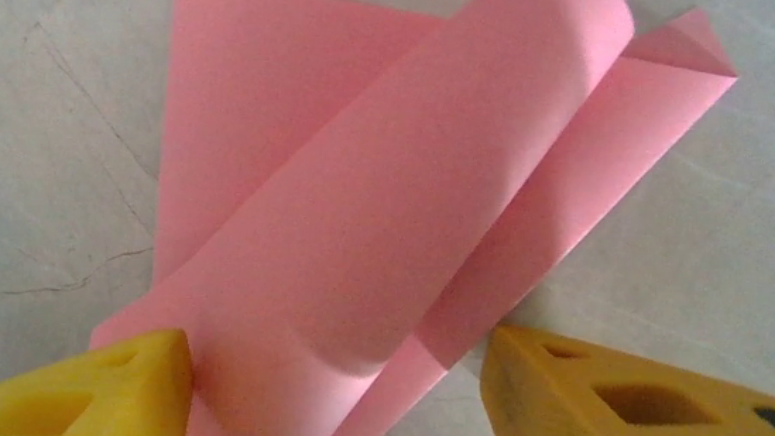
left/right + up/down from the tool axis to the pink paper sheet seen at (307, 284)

0.5 centimetres left, 1.8 centimetres up

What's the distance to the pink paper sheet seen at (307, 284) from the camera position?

8.2 centimetres

